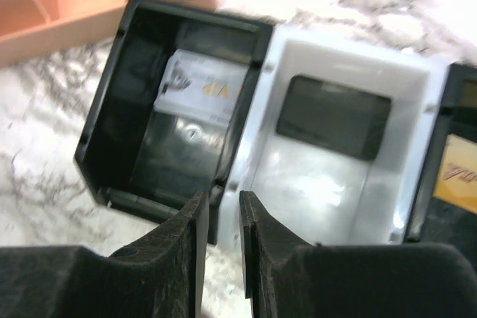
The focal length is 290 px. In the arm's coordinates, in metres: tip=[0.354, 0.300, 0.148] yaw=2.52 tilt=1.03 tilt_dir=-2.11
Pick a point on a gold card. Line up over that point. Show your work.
Gold card: at (476, 171)
Spot straight below the gripper: (238, 197)
Error right in the picture ~ 0.199 m
Error up in the picture ~ 0.021 m
Picture right, in the arm's axes = (cos(yaw), sin(yaw)) = (cos(2.52), sin(2.52)) = (-0.813, 0.582)
Picture up, in the arm's axes = (-sin(yaw), cos(yaw)) = (-0.582, -0.813)
Move = error right * picture right + error up * picture up = 0.199 * (-0.813, 0.582) + 0.021 * (-0.582, -0.813) = (-0.174, 0.099) m
Target = tip + move = (0.354, 0.300) + (-0.174, 0.099) = (0.180, 0.399) m
Length of the move = sqrt((-0.174)**2 + 0.099**2) = 0.200 m
Lined up already (within 0.02 m)? 0.200 >= 0.02, so no
